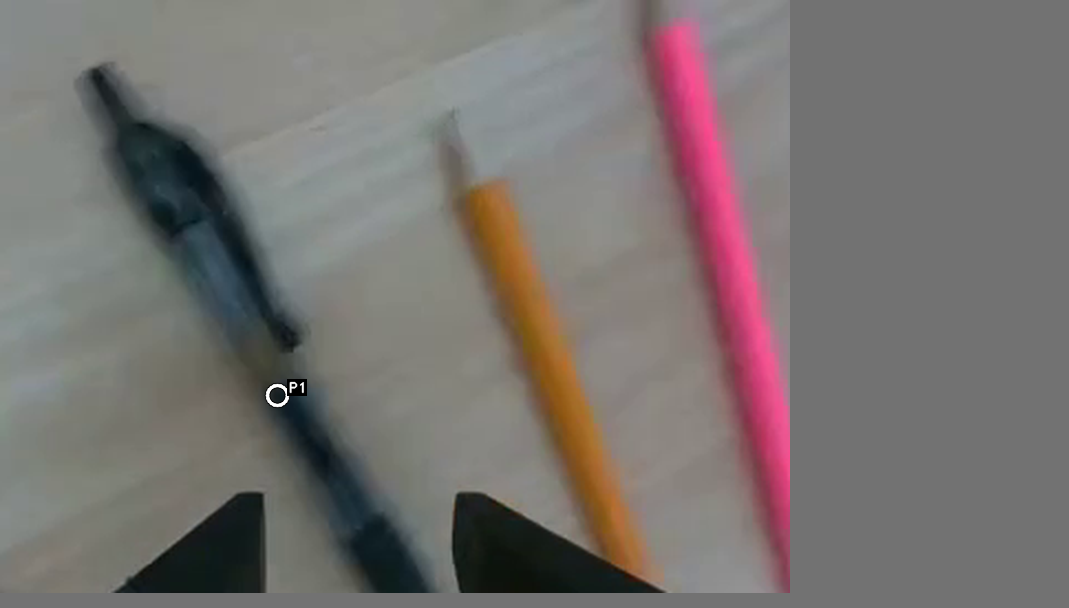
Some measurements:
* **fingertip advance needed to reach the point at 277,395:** 0.7 inches
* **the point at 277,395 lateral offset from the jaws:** 0.6 inches to the left
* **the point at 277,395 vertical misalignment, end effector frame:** 0.6 inches up
